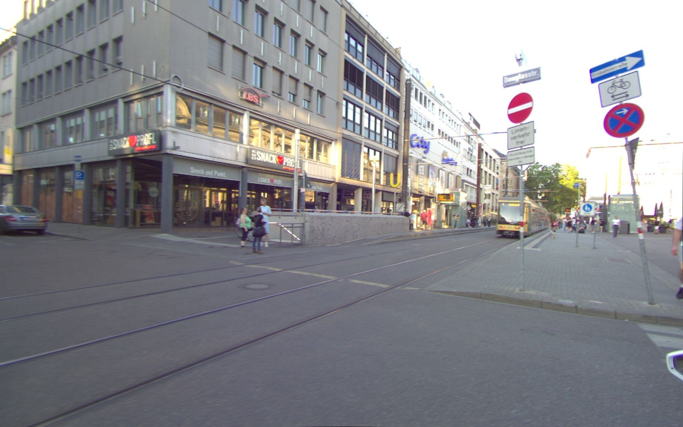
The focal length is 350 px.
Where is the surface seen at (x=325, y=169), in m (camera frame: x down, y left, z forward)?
(-3.75, 1.54, 29.27)

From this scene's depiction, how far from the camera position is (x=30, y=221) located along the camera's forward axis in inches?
674

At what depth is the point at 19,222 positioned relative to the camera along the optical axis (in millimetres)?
16715

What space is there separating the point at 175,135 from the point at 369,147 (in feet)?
70.9

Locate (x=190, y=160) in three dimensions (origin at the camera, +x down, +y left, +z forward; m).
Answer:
(-2.92, 8.41, 19.15)

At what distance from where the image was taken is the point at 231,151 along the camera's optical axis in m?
21.0

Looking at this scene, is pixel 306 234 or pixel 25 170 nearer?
pixel 306 234

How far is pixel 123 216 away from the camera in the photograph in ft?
66.9

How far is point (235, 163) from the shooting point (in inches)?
850

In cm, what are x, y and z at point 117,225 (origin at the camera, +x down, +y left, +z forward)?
(52, 1317, 2038)

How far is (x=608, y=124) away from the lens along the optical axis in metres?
6.28

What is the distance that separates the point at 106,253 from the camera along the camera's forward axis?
10.6 metres

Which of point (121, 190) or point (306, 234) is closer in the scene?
point (306, 234)

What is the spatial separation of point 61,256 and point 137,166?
1602cm

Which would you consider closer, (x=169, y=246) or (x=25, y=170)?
(x=169, y=246)

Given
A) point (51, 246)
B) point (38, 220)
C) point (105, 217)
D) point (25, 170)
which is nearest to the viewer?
point (51, 246)

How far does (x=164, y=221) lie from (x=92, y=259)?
865 centimetres

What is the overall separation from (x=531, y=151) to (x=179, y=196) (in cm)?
2724

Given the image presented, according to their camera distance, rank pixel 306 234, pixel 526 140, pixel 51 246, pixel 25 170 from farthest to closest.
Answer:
pixel 25 170
pixel 306 234
pixel 51 246
pixel 526 140

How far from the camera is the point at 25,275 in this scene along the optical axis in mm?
7067

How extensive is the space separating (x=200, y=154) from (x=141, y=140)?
289 centimetres

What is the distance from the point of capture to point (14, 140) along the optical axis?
29423mm

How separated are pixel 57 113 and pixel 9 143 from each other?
9.11 m
